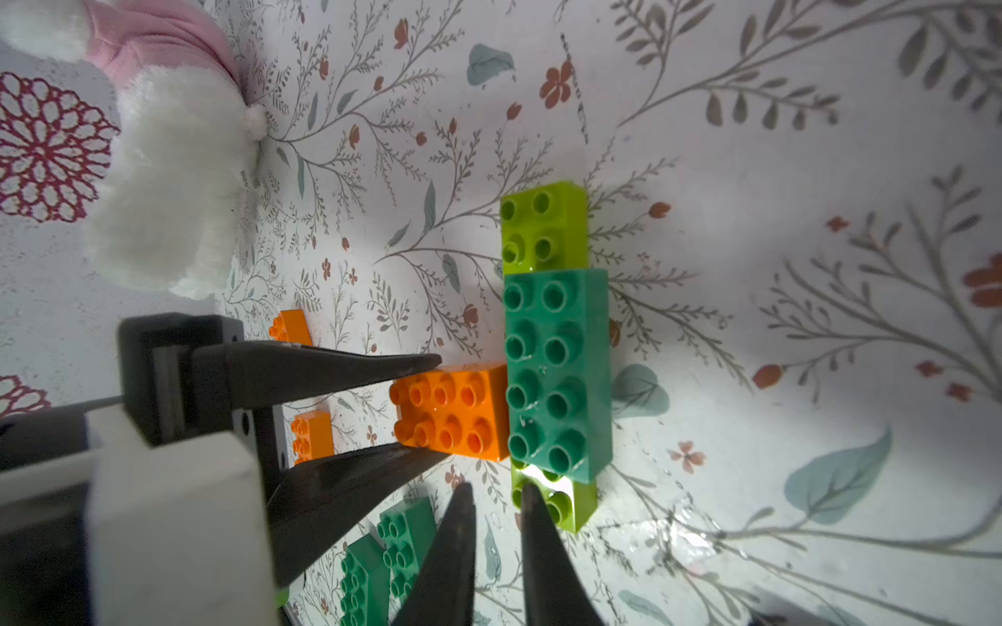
Would the dark green lego brick at (x=555, y=303) turn out too wide for fingers spreading to 0.7 in?
=> Yep.
The plush toy stays where it is. Does the dark green lego brick at (x=555, y=303) need to be moved left or right to reach it?
=> left
From the camera's view, to reach the orange brick at (x=450, y=402), which way must the plush toy travel horizontally?
=> right
The dark green lego brick at (x=555, y=303) is fixed in place. Closer to the camera or farther from it: which way does the plush toy have to go to reach it?
=> closer
Up or down in the image: which way must the orange brick at (x=450, y=402) move to reach the dark green lego brick at (x=555, y=303)?
=> up
where is the dark green lego brick at (x=555, y=303) relative to the lime green brick at (x=544, y=216) in camera left/right, up/down, forward/back terms? Report lengths in inches. Positive means right and up and forward.
=> [+0.1, -1.2, -0.6]
The plush toy is the target. Does the orange brick at (x=450, y=402) need to go farther from the camera or closer to it to reach it? Answer with one word.
=> farther
